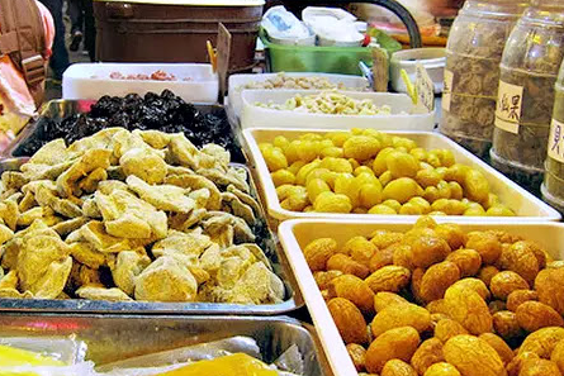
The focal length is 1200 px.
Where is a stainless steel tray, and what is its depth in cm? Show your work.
Position in the image: (79, 108)
Edges: (20, 131), (228, 120)
Apparent size = √((228 - 20)² + (131 - 120)²) = 208 px
Physical size ≈ 26.0 cm
Depth = focal length × physical size / apparent size = 1200 × 26.0 / 208 = 150.0 cm
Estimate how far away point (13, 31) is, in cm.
186.7
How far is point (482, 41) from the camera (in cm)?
127.9
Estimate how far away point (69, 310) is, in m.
0.902
